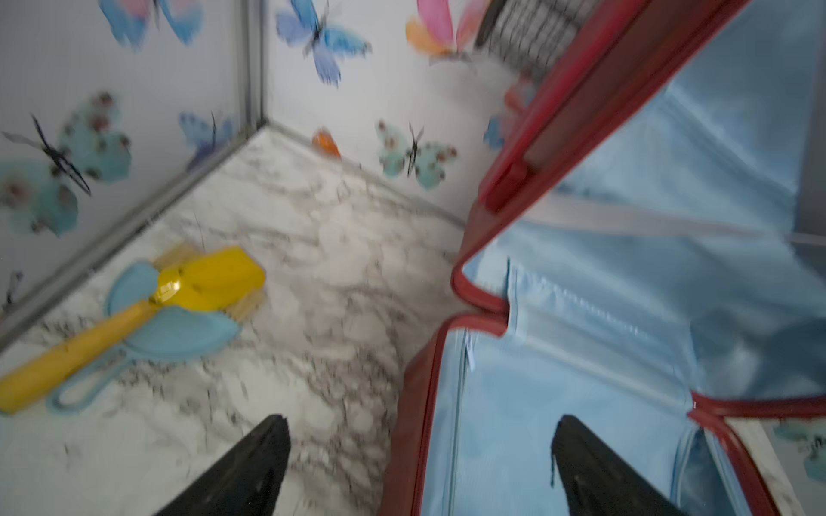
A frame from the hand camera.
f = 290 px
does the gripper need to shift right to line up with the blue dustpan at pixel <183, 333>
nope
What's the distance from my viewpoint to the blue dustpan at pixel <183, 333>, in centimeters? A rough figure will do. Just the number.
28
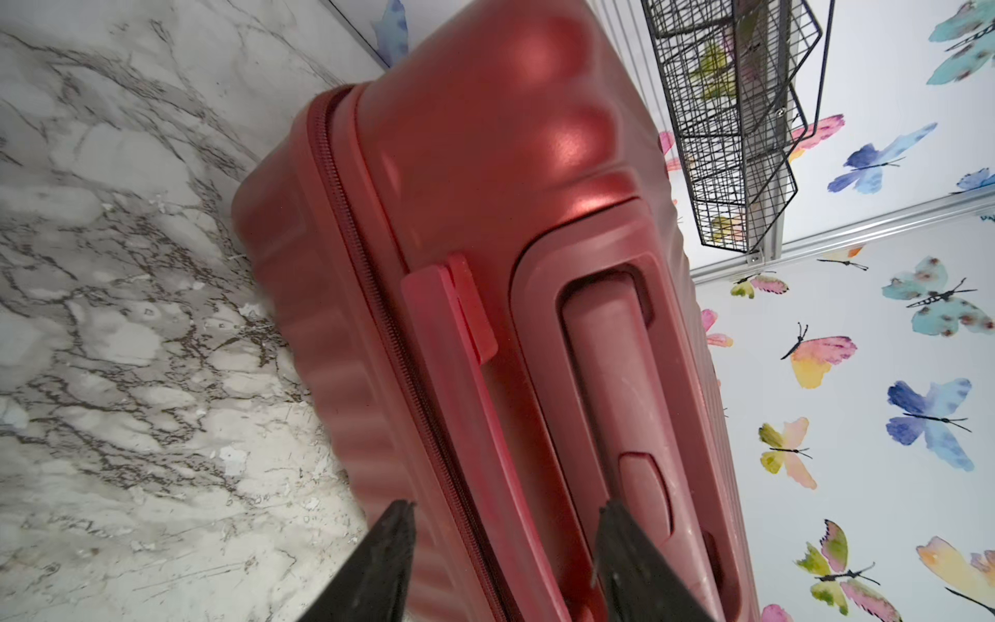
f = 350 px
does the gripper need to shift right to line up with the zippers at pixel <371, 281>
nope
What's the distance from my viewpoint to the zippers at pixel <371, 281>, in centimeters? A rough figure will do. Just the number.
15
